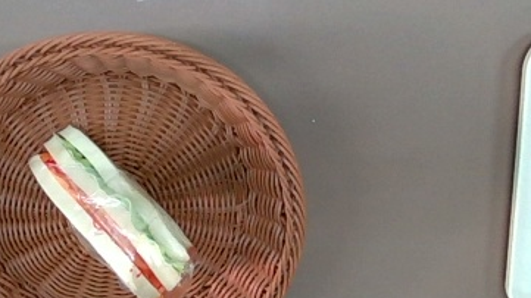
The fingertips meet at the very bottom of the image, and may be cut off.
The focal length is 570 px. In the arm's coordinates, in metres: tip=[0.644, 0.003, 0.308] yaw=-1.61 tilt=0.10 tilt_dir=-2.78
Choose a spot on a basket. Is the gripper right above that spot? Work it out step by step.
Basket: at (175, 119)
Where the gripper would land: (150, 85)
Gap right in the picture ≈ 0.020 m
Gap up in the picture ≈ -0.028 m
Picture right, in the arm's axes = (cos(yaw), sin(yaw)) = (cos(-1.61), sin(-1.61)) = (-0.039, -0.999)
Picture up, in the arm's axes = (-sin(yaw), cos(yaw)) = (0.999, -0.039)
Move = gap right × picture right + gap up × picture up = 0.020 × (-0.039, -0.999) + (-0.028) × (0.999, -0.039) = (-0.029, -0.019) m
New position = tip + move = (0.644, 0.003) + (-0.029, -0.019) = (0.615, -0.016) m
Length of the move = √((-0.029)² + (-0.019)²) = 0.035 m
Lined up (within 0.02 m)? 0.035 ≥ 0.02, so no
